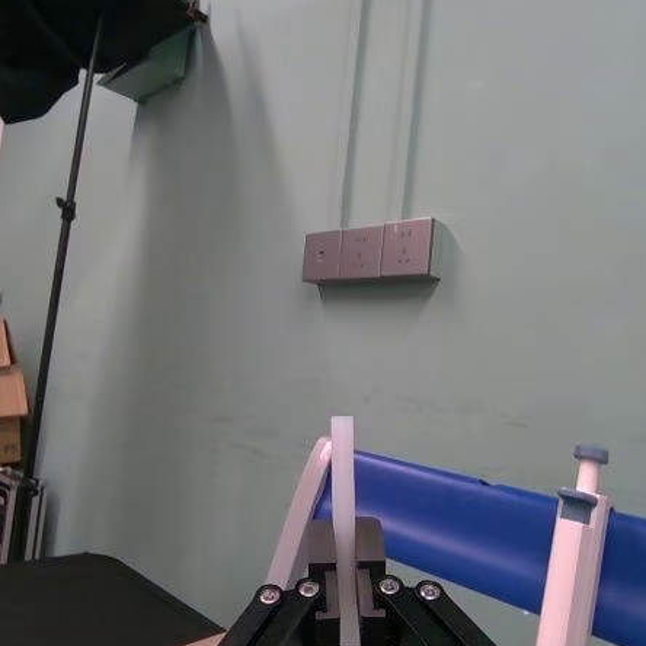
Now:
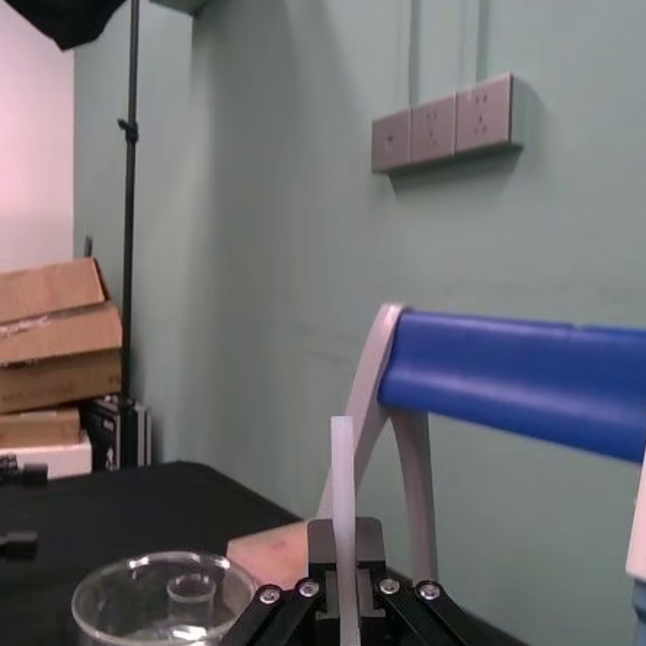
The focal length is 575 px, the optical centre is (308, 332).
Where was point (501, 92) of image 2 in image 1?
[423, 231]
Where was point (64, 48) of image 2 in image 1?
[8, 121]
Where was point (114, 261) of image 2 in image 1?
[27, 326]
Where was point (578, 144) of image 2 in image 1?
[485, 286]
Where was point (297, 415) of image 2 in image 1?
[208, 504]
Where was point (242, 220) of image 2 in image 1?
[168, 303]
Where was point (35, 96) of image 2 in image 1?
out of view
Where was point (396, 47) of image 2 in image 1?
[332, 172]
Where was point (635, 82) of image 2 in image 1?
[533, 242]
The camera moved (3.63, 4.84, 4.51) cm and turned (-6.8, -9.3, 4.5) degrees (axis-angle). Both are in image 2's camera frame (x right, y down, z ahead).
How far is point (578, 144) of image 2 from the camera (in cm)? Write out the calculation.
In image 1: (485, 286)
Lens distortion: small
With the camera's turn undone = (485, 286) rotated by (6.8, 9.3, -4.5) degrees = (591, 192)
Shift in y = 192 - 144 = 48 px
Pixels from centre = 192 - 332 = -140 px
Depth = (focal length * move down - pixels from centre * move ahead) / shift = (575 * 4.84 - (-140) * 4.51) / 48 = (2783 - (-631.4)) / 48 = 3414.4 / 48 = 71.1 cm
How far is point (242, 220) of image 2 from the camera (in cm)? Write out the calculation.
In image 1: (168, 303)
Lens distortion: small
With the camera's turn undone = (168, 303) rotated by (6.8, 9.3, -4.5) degrees = (258, 243)
Shift in y = 243 - 220 = 23 px
Pixels from centre = 243 - 332 = -89 px
Depth = (focal length * move down - pixels from centre * move ahead) / shift = (575 * 4.84 - (-89) * 4.51) / 23 = (2783 - (-401.39)) / 23 = 3184.39 / 23 = 138.5 cm
